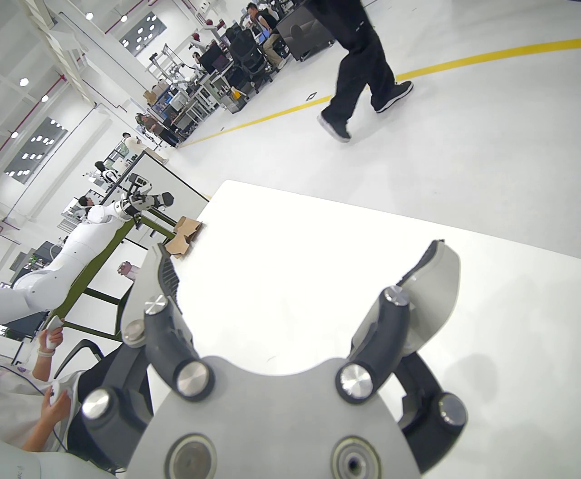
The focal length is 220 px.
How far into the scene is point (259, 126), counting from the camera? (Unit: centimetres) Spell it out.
Two hundred ninety-three centimetres.
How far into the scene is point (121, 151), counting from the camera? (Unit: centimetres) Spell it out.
Four hundred eleven centimetres.
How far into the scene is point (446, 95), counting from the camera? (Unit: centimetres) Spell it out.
One hundred twenty-six centimetres.
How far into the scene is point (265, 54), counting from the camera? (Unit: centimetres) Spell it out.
Three hundred fifty-two centimetres.
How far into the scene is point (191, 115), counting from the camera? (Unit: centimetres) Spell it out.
Four hundred sixty-four centimetres.
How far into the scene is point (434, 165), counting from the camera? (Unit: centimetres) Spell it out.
One hundred six centimetres.
